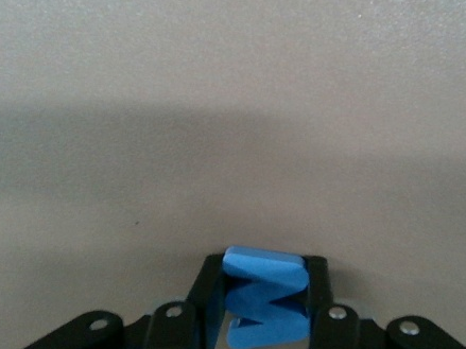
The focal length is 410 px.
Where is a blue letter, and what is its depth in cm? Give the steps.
Location: (259, 298)
Edges: (265, 250), (265, 345)
Span in pixels = 345 - 250 = 95 px
Real span ≈ 3.5 cm
Distance = focal length * real span / span in pixels = 410 * 3.5 / 95 = 15.1 cm
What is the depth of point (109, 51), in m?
0.142
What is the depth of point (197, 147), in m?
0.148
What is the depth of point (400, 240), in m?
0.155
